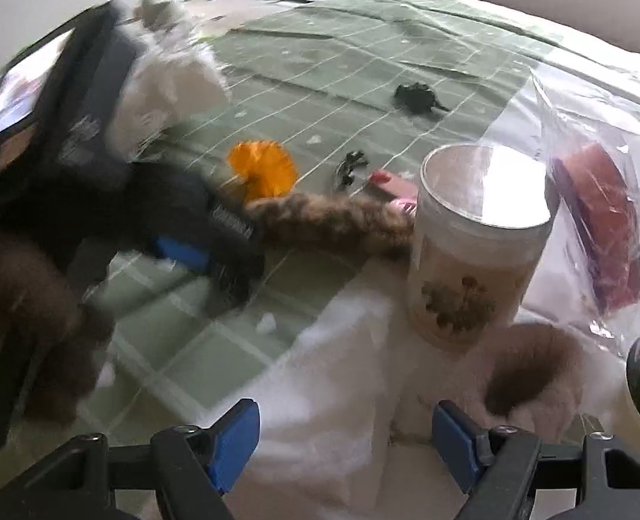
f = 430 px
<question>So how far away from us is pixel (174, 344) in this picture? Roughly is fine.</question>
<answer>Along the camera's viewing axis, pixel (174, 344) is 0.25 m out.</answer>
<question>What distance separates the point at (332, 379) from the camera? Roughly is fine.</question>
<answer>From where the picture was taken, the point at (332, 379) is about 0.24 m away.</answer>
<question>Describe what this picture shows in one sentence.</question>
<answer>Black gripper jaws with blue pads are at the bottom edge, in front of a green checked cloth scattered with small items, including a clear-lidded container, hair accessories and a plastic-wrapped reddish item, while a hand at the left holds another black device.</answer>
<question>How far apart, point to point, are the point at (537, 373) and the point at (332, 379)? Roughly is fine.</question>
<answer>Between the point at (537, 373) and the point at (332, 379), the distance is 0.11 m.</answer>
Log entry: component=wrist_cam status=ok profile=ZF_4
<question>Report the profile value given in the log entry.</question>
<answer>The profile value is ZF_4.</answer>
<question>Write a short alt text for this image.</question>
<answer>Gripper over a cluttered green checked cloth</answer>
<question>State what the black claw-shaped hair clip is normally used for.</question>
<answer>It is used to hold hair in place.</answer>
